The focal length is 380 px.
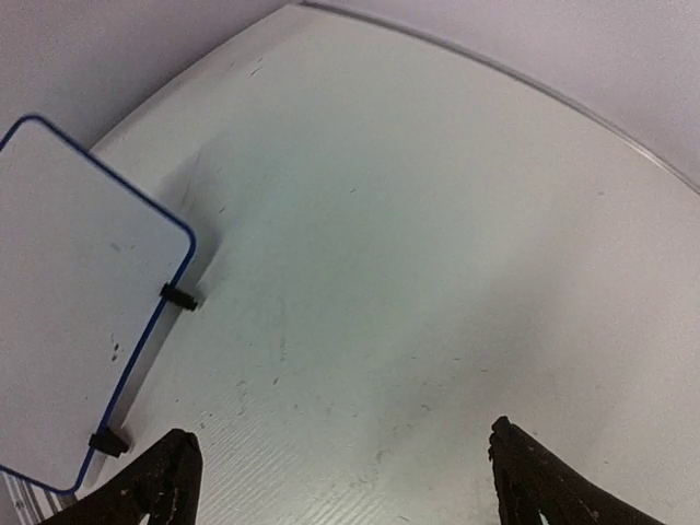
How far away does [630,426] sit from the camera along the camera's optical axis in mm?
215

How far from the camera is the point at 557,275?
0.282 metres

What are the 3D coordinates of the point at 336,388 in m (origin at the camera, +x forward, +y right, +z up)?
(0.278, -0.005, -0.097)

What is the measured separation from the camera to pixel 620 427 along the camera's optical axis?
0.712ft

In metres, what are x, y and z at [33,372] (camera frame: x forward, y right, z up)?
(0.232, -0.259, -0.092)

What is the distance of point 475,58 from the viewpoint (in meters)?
0.422

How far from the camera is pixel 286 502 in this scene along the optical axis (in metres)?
0.244

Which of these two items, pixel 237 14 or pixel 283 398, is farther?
pixel 237 14

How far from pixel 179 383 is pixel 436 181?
0.301 metres

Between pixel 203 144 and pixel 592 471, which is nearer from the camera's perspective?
pixel 592 471

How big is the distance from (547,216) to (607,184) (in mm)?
88

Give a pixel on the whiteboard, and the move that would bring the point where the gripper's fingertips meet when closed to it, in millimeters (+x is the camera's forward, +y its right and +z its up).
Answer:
[77, 295], offset (165, -223, 24)

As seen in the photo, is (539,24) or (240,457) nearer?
(240,457)

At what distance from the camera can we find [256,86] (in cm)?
47.0

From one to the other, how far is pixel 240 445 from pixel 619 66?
553 millimetres

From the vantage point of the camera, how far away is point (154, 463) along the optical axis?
0.073 m

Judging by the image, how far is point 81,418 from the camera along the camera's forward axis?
0.258 m

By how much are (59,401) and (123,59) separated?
0.523m
